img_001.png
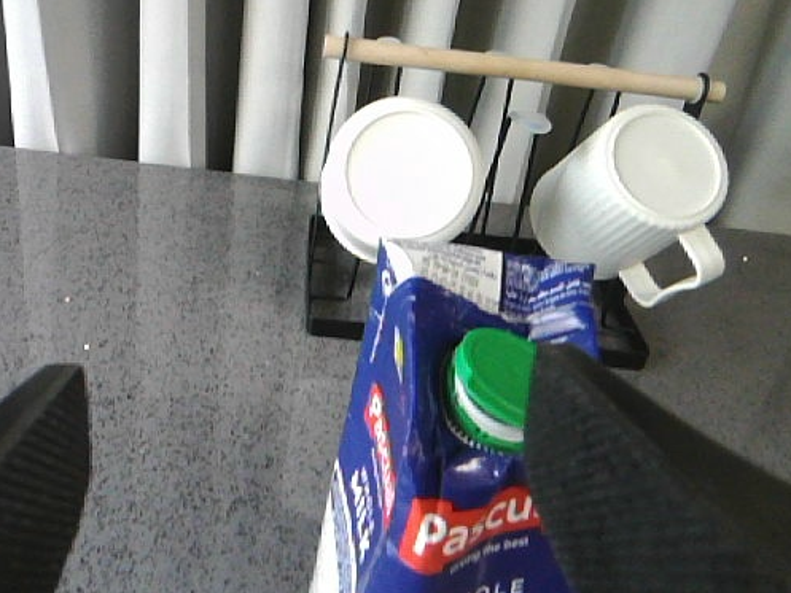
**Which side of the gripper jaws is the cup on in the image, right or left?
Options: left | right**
right

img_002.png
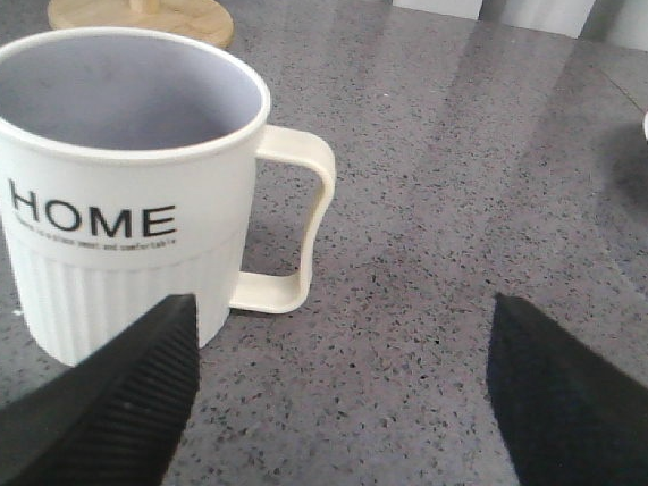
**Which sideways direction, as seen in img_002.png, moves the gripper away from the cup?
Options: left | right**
right

